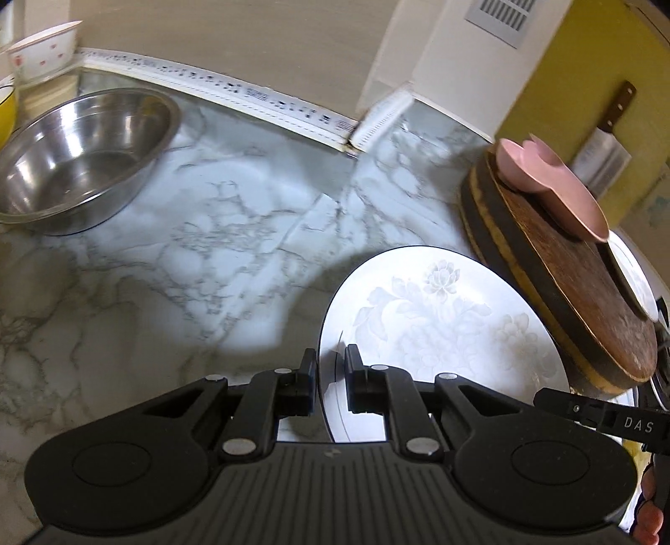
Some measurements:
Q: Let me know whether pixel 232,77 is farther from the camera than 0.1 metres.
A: Yes.
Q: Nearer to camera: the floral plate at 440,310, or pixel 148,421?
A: Pixel 148,421.
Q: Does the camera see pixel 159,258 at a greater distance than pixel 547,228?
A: No.
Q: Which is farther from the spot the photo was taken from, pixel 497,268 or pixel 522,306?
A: Pixel 497,268.
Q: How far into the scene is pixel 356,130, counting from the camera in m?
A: Roughly 0.244 metres.
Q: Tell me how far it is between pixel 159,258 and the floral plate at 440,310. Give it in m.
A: Roughly 0.201 metres.
